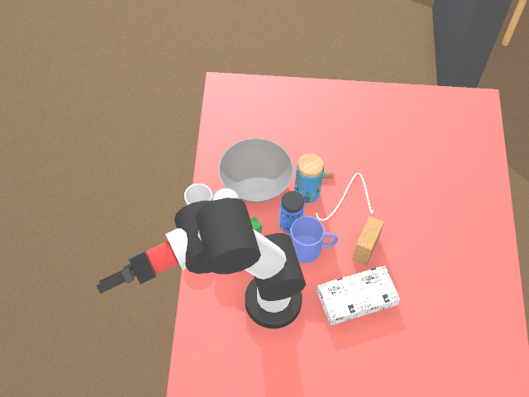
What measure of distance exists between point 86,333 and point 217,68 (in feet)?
4.006

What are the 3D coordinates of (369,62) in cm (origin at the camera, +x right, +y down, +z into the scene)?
(43.4, -56.5, 325.1)

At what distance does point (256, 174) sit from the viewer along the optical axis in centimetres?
207.1

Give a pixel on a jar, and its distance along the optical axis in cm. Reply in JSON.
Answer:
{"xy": [290, 209], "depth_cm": 188.6}

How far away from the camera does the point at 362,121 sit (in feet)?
7.118

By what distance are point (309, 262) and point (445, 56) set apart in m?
1.451

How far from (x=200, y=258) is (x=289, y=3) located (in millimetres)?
2109

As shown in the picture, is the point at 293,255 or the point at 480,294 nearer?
the point at 293,255

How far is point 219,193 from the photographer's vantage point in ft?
6.238

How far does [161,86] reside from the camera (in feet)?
10.378

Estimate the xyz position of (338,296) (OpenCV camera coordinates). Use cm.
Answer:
(17.6, 23.3, 186.3)

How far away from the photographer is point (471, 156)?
211.9 cm

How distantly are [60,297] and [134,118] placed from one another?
0.783 metres

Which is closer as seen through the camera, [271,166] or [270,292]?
[270,292]

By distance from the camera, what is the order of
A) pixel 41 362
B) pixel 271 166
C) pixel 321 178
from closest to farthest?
pixel 321 178
pixel 271 166
pixel 41 362

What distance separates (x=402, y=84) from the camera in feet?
7.346

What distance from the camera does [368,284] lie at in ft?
6.170

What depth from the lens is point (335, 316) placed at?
72.32 inches
